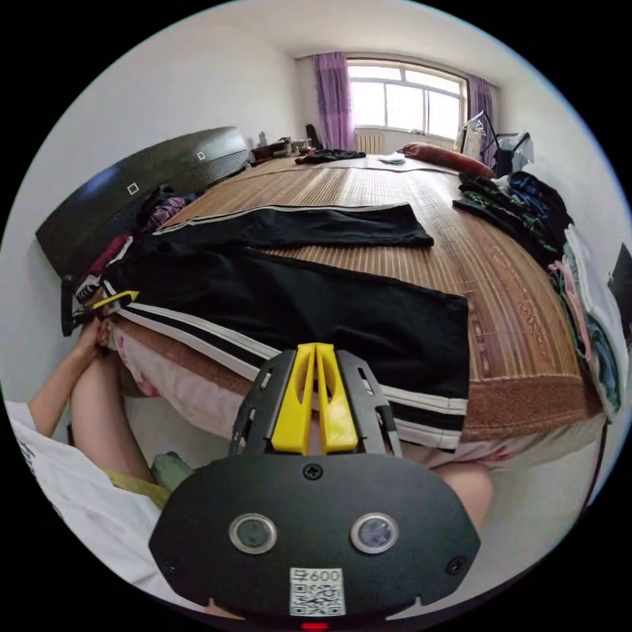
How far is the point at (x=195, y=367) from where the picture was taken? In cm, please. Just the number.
23.8
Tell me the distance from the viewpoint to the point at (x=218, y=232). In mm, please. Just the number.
467
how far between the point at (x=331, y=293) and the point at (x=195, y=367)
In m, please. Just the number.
0.228
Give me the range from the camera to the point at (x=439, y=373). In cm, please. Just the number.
17.7
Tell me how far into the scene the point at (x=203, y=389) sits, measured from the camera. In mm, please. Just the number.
233
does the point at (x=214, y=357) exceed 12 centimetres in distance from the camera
Yes.
